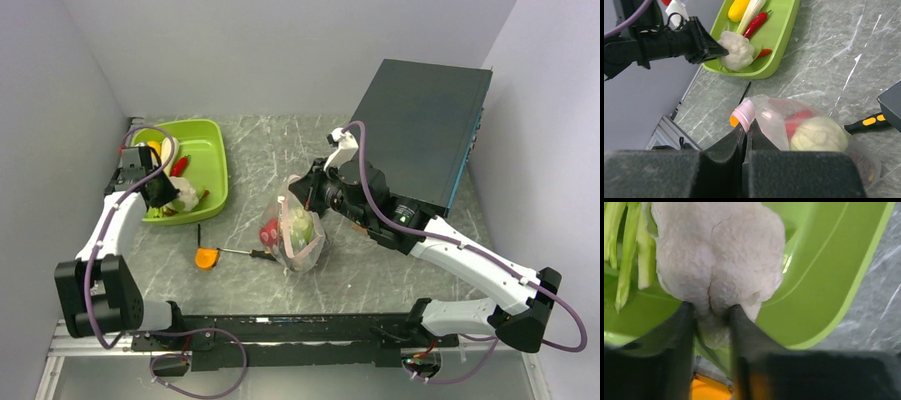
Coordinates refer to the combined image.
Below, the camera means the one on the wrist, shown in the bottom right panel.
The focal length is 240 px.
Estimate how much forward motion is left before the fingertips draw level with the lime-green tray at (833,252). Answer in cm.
8.6 cm
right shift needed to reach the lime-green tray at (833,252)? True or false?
True
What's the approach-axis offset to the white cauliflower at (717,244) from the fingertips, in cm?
1.2 cm
